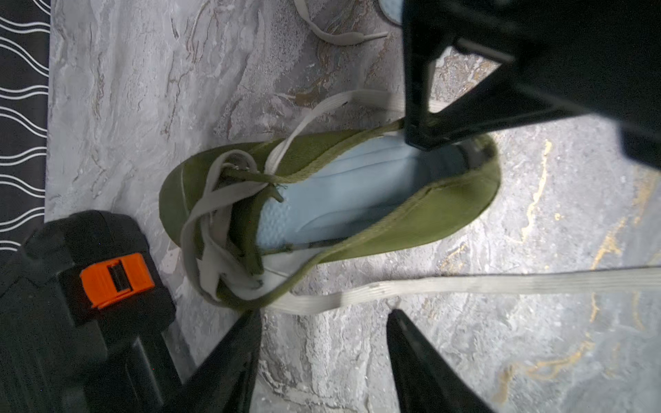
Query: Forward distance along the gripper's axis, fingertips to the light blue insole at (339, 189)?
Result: 105 mm
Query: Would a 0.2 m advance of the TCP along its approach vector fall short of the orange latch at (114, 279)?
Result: nope
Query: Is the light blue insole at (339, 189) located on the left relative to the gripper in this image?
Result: nope
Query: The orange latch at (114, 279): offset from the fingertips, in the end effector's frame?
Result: 189 mm to the left, 68 mm down and 91 mm forward
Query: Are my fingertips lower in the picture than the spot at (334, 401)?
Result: nope
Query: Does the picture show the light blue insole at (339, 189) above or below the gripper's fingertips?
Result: above
